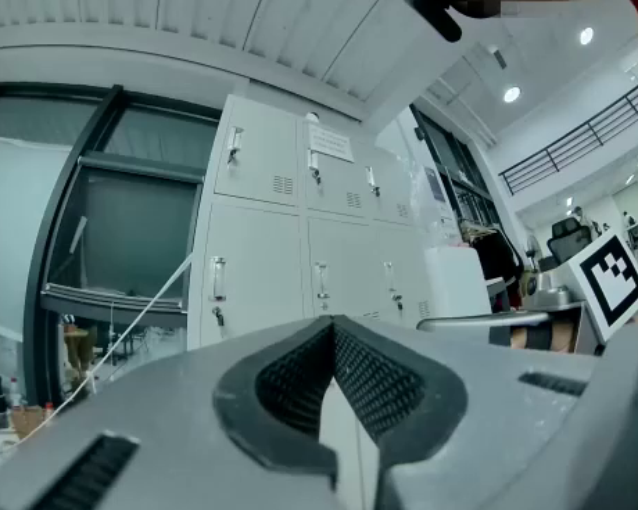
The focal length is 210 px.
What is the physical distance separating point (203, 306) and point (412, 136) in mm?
2965

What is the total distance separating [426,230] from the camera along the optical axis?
40.58 inches

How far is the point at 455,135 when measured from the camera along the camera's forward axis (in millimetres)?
4320

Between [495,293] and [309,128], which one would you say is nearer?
[309,128]

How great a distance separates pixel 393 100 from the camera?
1.494 m

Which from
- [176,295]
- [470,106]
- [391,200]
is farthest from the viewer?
[470,106]

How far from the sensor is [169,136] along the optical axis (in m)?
1.262

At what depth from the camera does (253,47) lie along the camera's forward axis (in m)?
1.125

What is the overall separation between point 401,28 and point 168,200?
2.150 m

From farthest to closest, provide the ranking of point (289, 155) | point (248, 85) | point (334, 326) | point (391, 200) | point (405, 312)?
point (248, 85) → point (391, 200) → point (405, 312) → point (289, 155) → point (334, 326)

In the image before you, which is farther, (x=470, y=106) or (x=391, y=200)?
(x=470, y=106)

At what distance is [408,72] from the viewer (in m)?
1.236

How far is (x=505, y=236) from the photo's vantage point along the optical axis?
214.7 centimetres

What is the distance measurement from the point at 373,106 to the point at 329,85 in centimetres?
47.6

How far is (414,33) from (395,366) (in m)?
2.132

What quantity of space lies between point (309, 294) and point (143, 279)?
1033mm

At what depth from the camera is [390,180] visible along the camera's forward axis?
946mm

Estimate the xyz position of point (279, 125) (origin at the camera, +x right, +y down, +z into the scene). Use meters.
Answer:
(-0.159, -0.496, 0.702)

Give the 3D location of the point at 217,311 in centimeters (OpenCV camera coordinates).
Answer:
(-23.0, 13.3, 45.7)

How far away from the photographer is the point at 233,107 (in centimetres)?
62.1

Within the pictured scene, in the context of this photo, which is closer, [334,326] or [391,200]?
[334,326]

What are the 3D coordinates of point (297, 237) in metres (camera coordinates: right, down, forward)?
(-0.065, -0.052, 0.631)

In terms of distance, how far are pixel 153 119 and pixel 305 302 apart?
184.6 centimetres
